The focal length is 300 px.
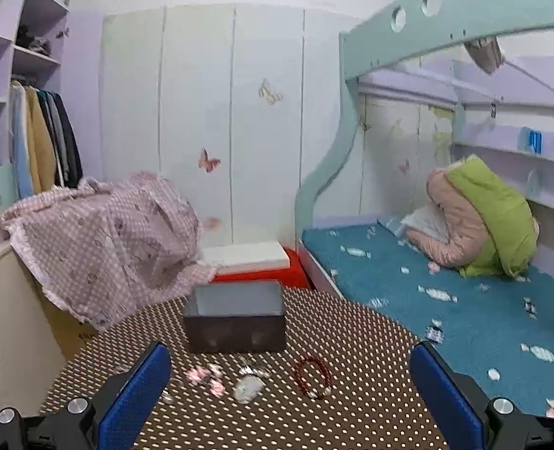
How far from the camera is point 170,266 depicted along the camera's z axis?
1281 mm

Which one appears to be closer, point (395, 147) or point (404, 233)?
point (404, 233)

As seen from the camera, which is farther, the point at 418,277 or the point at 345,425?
the point at 418,277

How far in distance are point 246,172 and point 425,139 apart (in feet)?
3.945

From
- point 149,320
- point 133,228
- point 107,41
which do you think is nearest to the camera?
point 149,320

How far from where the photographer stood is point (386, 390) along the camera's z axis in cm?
30.9

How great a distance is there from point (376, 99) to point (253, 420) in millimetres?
1814

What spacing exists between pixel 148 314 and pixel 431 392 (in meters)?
0.512

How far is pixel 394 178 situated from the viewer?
5.961 feet

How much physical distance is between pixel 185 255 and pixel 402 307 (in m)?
0.981

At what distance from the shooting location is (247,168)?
1649mm

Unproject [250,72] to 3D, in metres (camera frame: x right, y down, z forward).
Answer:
(-0.152, -0.849, 1.497)

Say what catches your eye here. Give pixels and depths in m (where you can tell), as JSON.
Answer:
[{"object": "red bead bracelet", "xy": [313, 376]}, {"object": "dark open box", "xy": [235, 327], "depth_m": 0.380}]

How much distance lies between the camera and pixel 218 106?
59.85 inches

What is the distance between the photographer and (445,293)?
104.5cm

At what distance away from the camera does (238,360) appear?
38.1 cm

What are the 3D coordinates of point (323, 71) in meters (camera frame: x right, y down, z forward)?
(0.256, -0.904, 1.559)

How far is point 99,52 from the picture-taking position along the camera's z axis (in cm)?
122.5
